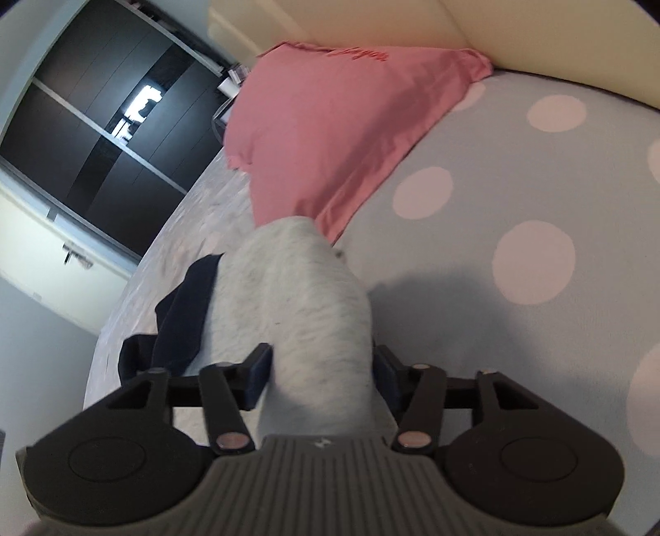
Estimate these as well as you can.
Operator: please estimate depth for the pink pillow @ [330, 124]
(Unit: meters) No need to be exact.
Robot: 0.38 meters
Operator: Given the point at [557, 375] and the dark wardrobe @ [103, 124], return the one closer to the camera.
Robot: the point at [557, 375]
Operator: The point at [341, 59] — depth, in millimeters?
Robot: 400 millimeters
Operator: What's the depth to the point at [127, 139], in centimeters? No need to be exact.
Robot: 189 centimeters
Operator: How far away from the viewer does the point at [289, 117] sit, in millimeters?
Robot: 451 millimeters
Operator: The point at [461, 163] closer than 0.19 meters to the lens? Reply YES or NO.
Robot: NO
